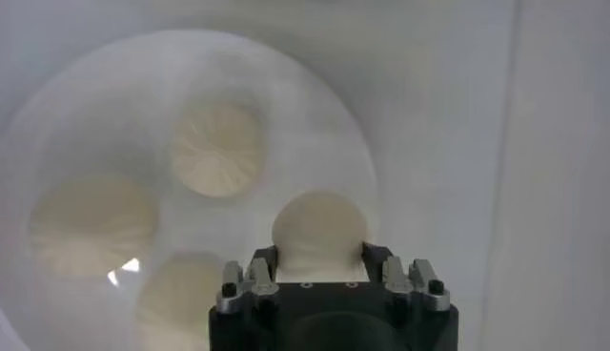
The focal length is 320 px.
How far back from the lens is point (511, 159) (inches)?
15.3
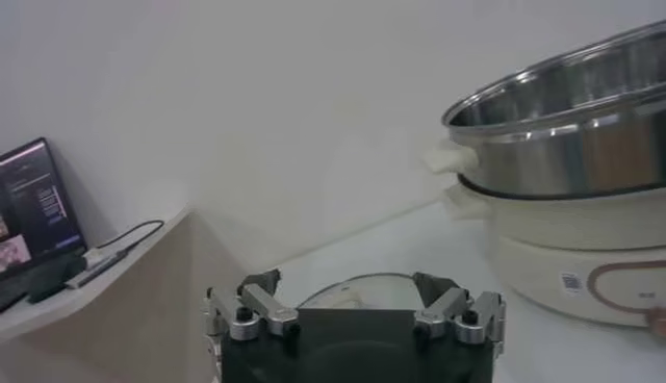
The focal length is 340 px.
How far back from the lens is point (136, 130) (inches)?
28.0
